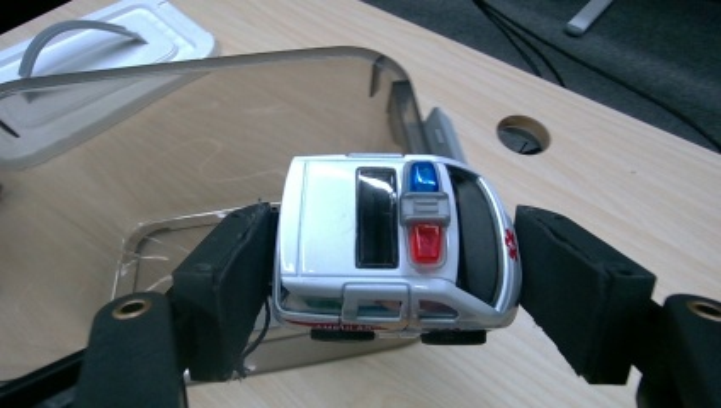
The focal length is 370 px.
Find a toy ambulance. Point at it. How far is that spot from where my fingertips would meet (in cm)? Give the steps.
Where the fingertips would meet: pixel (389, 225), depth ≈ 11.2 cm
Toy ambulance: pixel (395, 243), depth ≈ 7.8 cm
Forward = object depth - fingertip depth = 7.8 - 11.2 = -3.4 cm
Right of the fingertips ≈ -0.1 cm
Down from the fingertips ≈ 0.2 cm
Straight-line distance = √(forward² + right² + down²) = √((-3.4)² + (-0.1)² + 0.2²) = 3.4 cm
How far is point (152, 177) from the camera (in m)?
0.272
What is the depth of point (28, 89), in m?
0.195
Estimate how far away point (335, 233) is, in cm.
8.0
